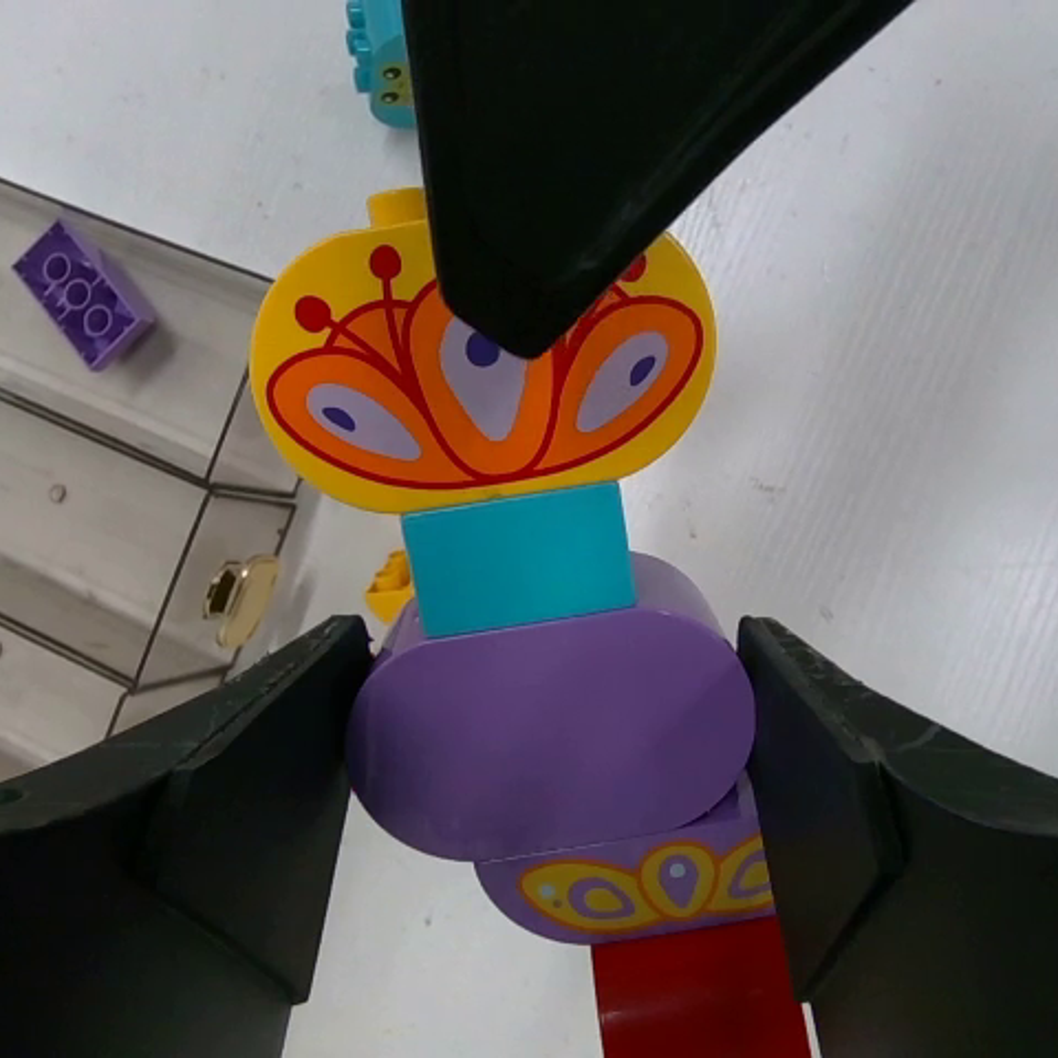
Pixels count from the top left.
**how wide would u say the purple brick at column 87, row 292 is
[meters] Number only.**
0.035

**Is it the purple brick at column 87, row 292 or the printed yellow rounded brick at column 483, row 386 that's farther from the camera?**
purple brick

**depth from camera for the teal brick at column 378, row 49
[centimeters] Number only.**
31.3

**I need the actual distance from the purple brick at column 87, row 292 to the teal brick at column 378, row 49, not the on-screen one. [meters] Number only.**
0.166

